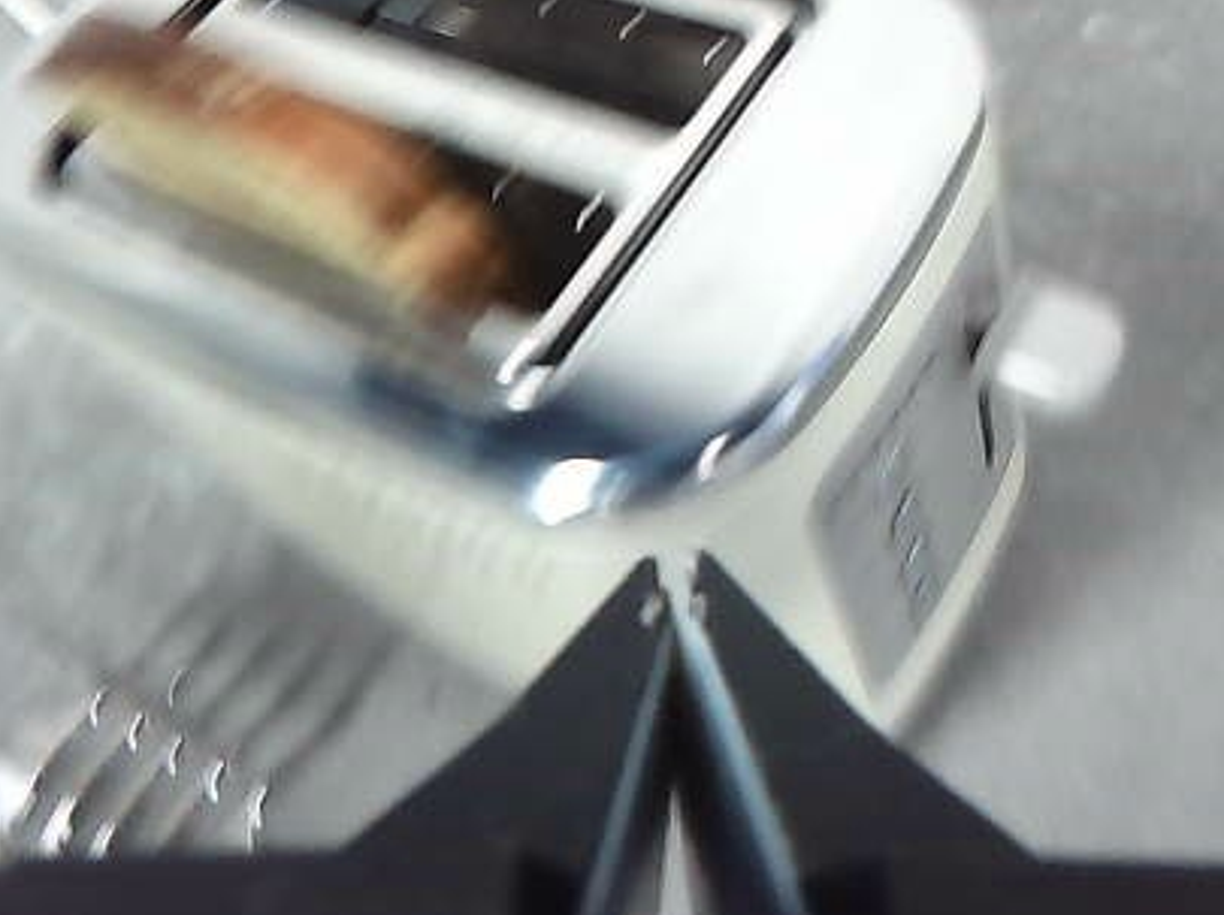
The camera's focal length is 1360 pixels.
<question>Which side of the button located at column 1050, row 342, right or left in the camera view, faces away from the toaster?
[A] left [B] right</question>
<answer>[B]</answer>
<question>If this picture were rotated 180 degrees, would the toaster end up to the right or left of the button located at column 1050, row 342?
[A] right [B] left</question>
<answer>[A]</answer>
